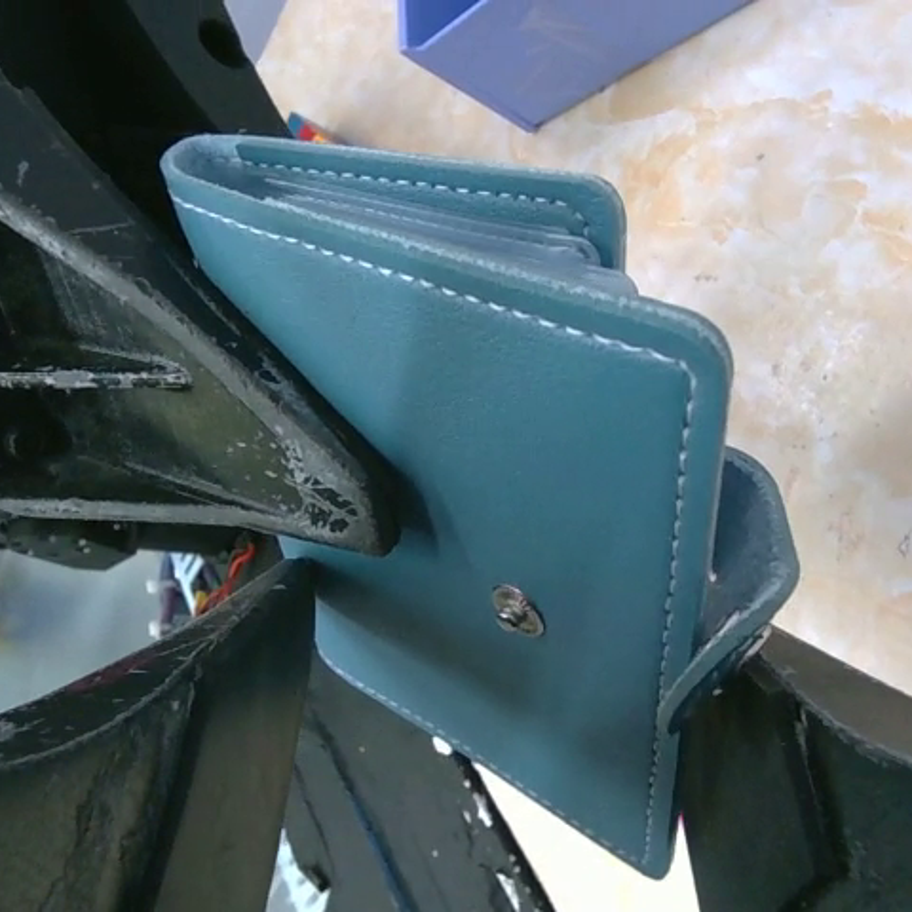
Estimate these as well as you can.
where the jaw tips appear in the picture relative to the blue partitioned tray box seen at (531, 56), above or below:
below
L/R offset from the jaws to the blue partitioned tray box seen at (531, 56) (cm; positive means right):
+1.4
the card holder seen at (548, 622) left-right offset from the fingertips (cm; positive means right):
+0.9
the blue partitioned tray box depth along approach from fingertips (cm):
24.1
